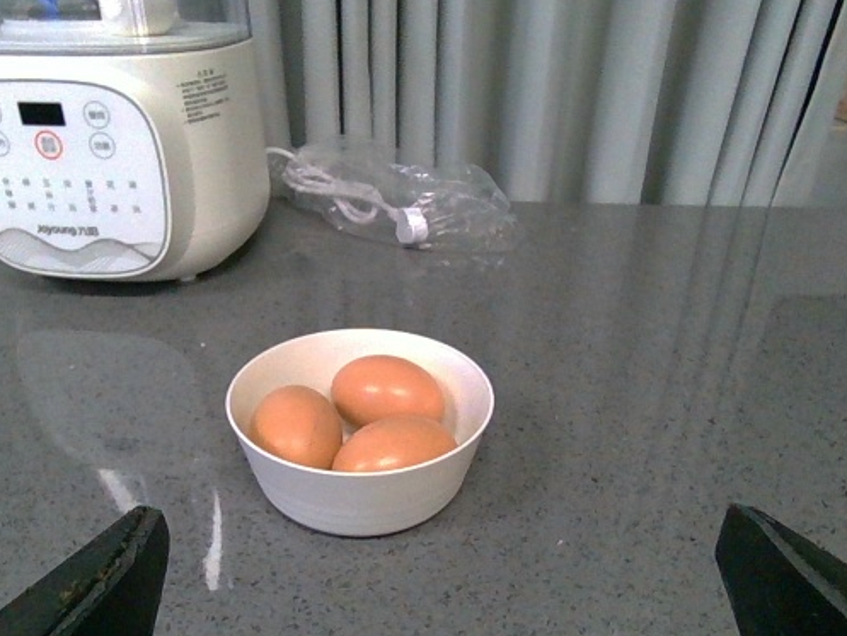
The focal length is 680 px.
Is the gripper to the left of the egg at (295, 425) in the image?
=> No.
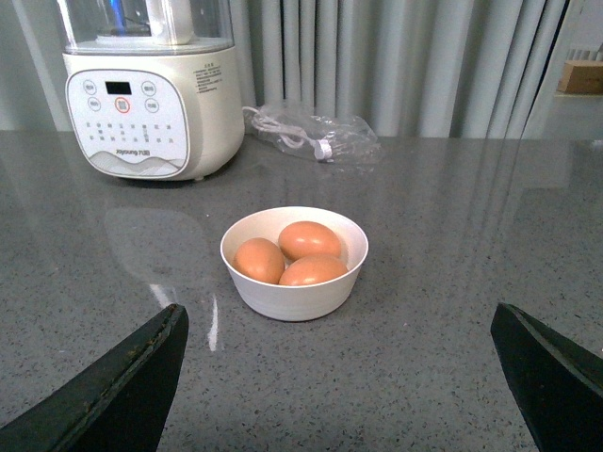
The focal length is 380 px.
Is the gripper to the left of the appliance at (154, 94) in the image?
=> No.
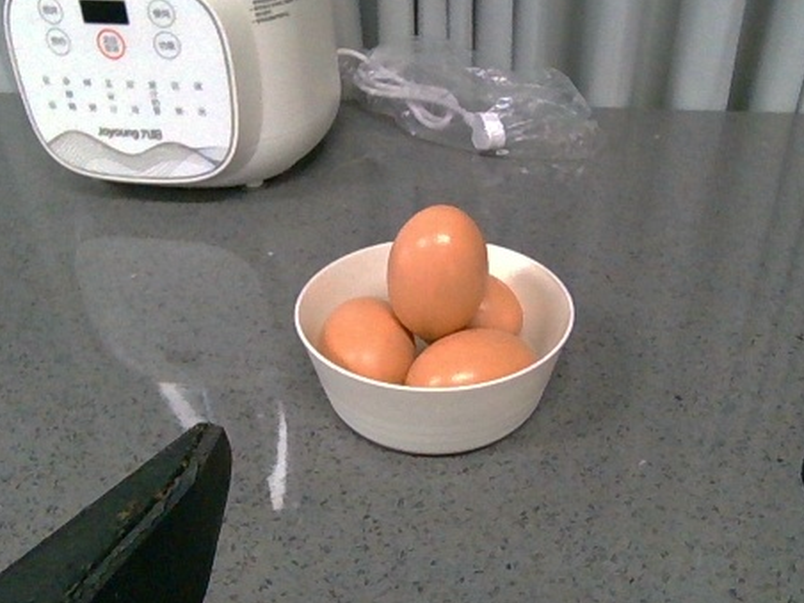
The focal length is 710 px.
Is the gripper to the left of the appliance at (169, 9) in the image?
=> No.
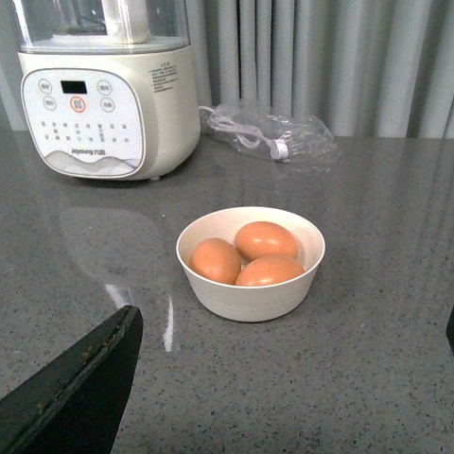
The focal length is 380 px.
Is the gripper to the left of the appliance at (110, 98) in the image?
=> No.
